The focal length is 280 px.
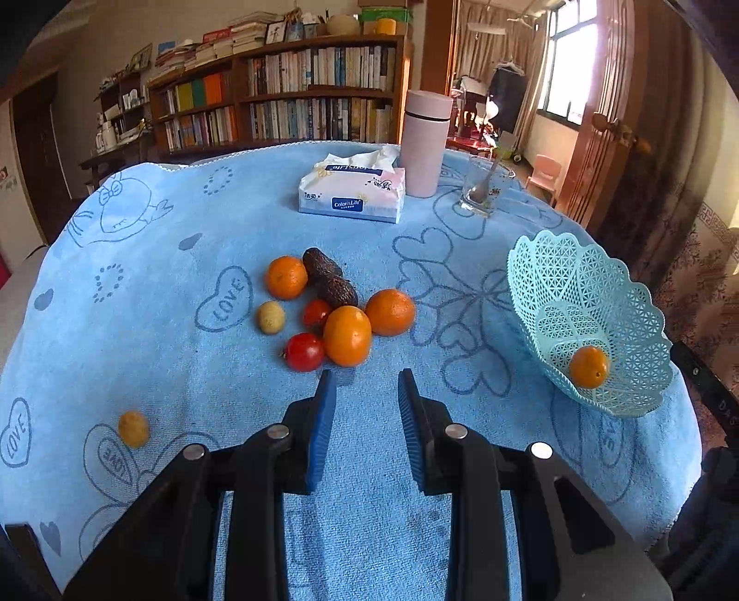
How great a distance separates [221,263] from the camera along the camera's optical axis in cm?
27.4

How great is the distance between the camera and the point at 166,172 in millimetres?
385

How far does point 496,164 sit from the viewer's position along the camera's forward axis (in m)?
0.36

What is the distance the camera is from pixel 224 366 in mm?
200

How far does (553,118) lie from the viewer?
2488 mm

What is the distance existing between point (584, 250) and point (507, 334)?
15.6 centimetres

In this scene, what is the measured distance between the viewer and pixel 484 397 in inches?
7.69

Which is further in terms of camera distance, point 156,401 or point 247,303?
point 247,303

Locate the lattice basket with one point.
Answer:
(642, 324)

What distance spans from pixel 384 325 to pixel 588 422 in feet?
0.66

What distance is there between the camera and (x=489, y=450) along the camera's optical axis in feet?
0.21

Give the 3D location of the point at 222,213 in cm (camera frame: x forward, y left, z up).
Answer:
(33.8, 19.6, 12.5)

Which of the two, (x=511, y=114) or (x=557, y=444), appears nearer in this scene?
(x=557, y=444)

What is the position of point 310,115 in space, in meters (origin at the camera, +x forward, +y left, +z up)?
(1.092, 0.259, 0.880)

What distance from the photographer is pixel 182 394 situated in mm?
179

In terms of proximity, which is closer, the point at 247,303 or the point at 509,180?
the point at 247,303

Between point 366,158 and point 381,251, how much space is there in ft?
0.47

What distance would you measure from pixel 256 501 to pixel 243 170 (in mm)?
487
